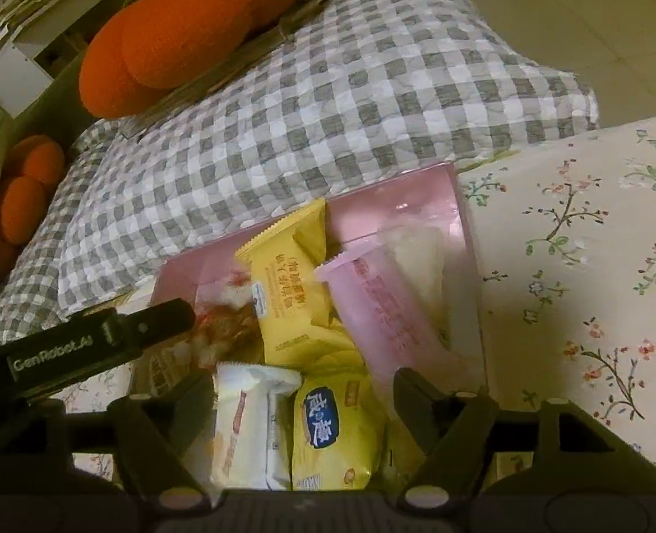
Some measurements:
Relative to the camera, the spot at pixel (x=372, y=113) sits at a depth of 30.2 cm.
The camera sees the white packet at (x=249, y=426) at a depth of 23.0 cm.
In terms of distance to the camera, between the spot at pixel (x=28, y=141) and the pink packet at (x=384, y=313) the larger belongs to the spot at pixel (x=28, y=141).
The range from the camera to the yellow packet at (x=335, y=437) is 20.0 cm.
Seen from the camera, the floral cloth at (x=643, y=263) lies at a depth of 19.5 cm.
